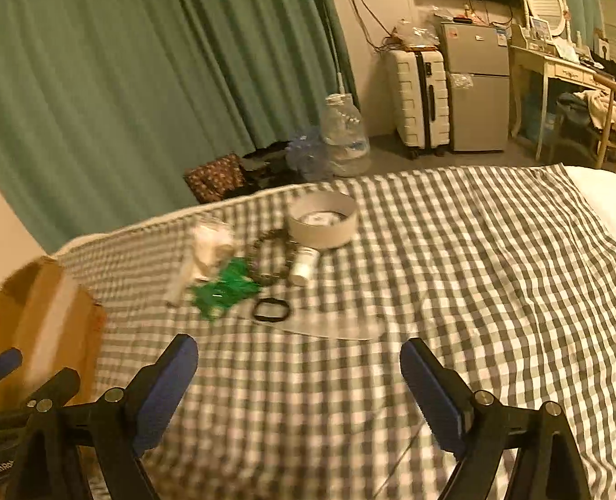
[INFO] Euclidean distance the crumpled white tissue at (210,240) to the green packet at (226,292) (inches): 3
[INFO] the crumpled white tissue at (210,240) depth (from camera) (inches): 13
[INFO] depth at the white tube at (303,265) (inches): 11
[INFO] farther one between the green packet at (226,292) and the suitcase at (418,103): suitcase
